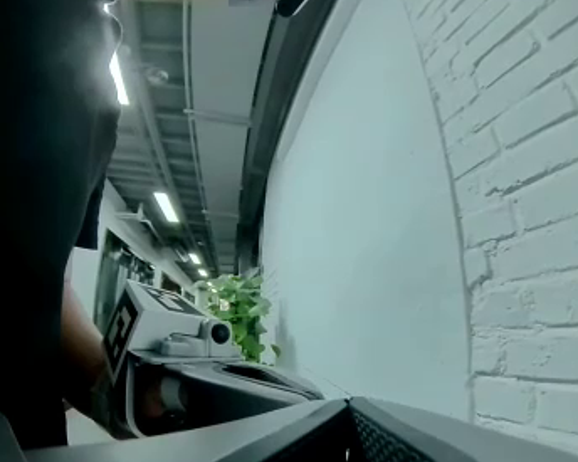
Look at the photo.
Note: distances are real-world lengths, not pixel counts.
Prompt: Let me check the distance from the spot at 395,160 to the spot at 498,346. Round it.
Response: Close to 45 cm.

Prompt: From where this photo was taken, how far away is the spot at 236,197? Round it.
Response: Depth: 362 cm.

Prompt: Are the camera and the spot at 335,252 separated by more than 30 cm? True or false?
Response: true

Prompt: Let me know the depth of the spot at 219,135. Round it.
Response: 251 cm from the camera.

Prompt: The spot at 338,219 or the spot at 525,163: which one is farther away from the camera?
Response: That would be the spot at 338,219.

Prompt: Range to the spot at 498,346? Round it.
Response: I'd estimate 23 cm.

